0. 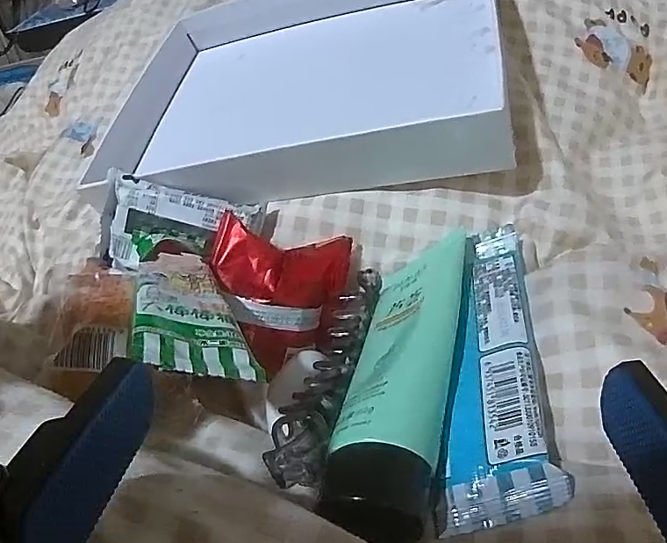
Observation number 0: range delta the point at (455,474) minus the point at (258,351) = -8.4 cm
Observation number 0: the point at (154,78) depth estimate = 39.3 cm
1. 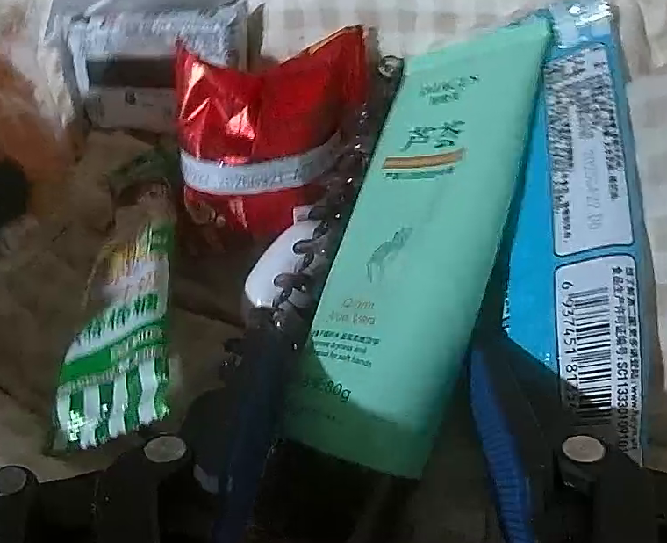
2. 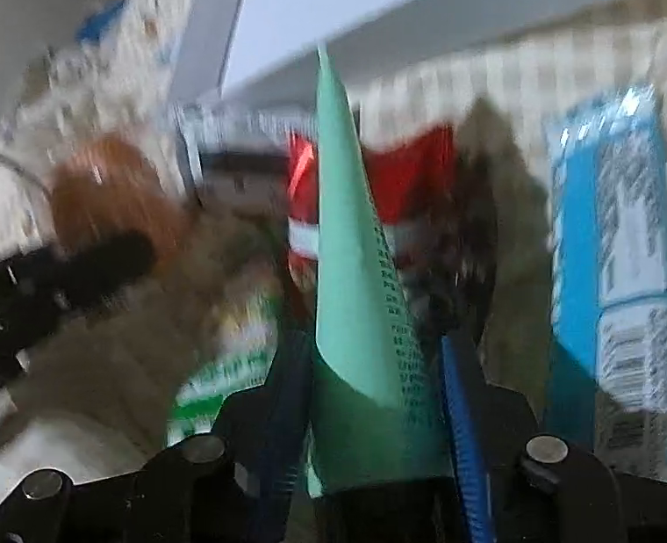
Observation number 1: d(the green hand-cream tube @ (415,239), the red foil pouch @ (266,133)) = 6.6 cm
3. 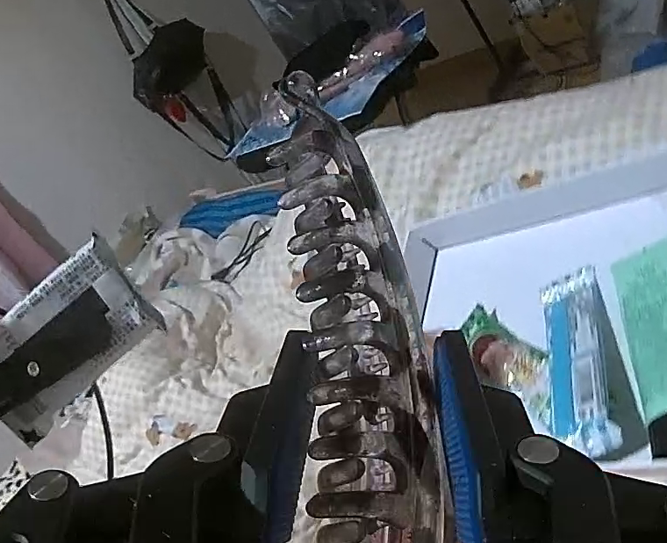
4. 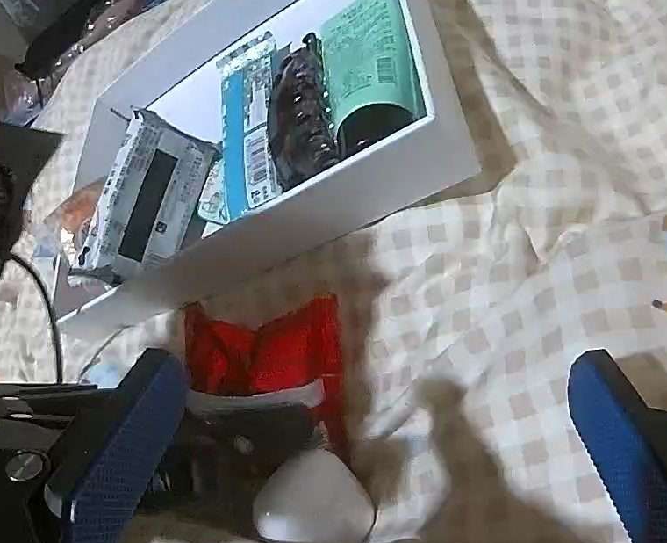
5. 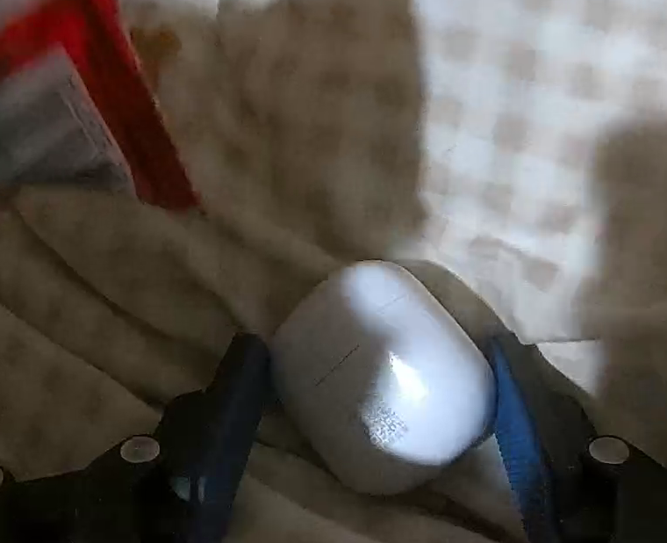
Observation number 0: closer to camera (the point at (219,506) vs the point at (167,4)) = the point at (219,506)
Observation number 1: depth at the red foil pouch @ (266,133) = 16.2 cm
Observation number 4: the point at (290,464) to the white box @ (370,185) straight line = 10.8 cm
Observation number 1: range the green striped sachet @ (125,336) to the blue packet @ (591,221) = 11.9 cm
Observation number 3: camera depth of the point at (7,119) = 142.1 cm
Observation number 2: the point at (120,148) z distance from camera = 20.0 cm
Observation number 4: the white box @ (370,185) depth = 20.1 cm
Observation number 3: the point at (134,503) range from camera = 7.1 cm
